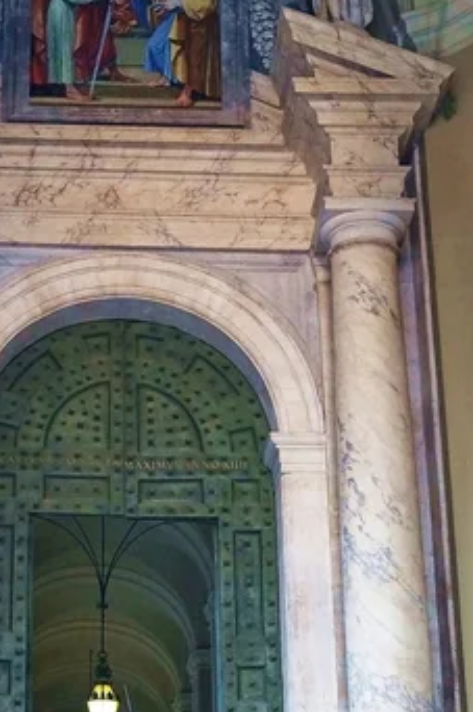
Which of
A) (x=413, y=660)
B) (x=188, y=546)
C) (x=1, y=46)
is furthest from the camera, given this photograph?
(x=188, y=546)

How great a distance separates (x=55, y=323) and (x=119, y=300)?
0.48m

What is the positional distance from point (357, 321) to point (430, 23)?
2353 mm

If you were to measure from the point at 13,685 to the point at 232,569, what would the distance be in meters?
1.65

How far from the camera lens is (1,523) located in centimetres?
1128

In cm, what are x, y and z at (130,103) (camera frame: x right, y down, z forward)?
(-73, -175, 1177)

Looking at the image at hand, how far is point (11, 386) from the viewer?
11.6 m

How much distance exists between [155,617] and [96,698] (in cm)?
486

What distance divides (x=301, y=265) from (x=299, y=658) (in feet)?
8.71

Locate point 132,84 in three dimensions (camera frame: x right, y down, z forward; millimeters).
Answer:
(-727, -1896, 11875)

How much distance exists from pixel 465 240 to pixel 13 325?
3.02 m

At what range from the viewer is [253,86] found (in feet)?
38.9

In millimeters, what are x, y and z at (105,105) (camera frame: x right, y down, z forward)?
(-906, -1732, 11742)

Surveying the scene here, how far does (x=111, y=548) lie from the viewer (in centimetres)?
1747

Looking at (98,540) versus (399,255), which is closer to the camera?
(399,255)

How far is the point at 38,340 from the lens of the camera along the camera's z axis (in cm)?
1170

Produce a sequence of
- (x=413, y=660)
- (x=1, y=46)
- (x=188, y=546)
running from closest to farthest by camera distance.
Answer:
(x=413, y=660)
(x=1, y=46)
(x=188, y=546)

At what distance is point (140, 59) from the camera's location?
39.4ft

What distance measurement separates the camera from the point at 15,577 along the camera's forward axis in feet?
36.4

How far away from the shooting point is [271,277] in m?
11.5

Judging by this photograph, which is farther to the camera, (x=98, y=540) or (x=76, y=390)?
(x=98, y=540)

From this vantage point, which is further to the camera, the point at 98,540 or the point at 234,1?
the point at 98,540

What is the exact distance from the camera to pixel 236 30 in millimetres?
12023
